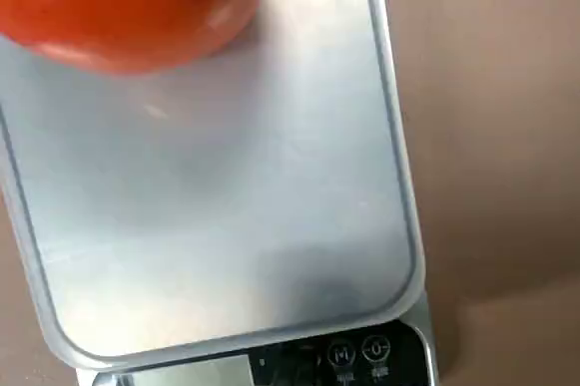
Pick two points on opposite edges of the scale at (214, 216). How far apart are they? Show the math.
True span ≈ 14.4 cm
Edge pixels: (22, 257), (414, 197)
Span in the image = √((414 − 22)² + (257 − 197)²) = 397 px
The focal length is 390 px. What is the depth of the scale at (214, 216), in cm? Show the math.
Distance from the camera = focal length × true span ÷ span in the image = 390 × 14.4 ÷ 397 = 14.1 cm
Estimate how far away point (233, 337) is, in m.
0.144
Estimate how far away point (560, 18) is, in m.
0.168
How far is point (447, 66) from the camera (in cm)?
17.0
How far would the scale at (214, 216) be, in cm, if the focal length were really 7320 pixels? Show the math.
Distance from the camera = focal length × true span ÷ span in the image = 7320 × 14.4 ÷ 397 = 265.5 cm
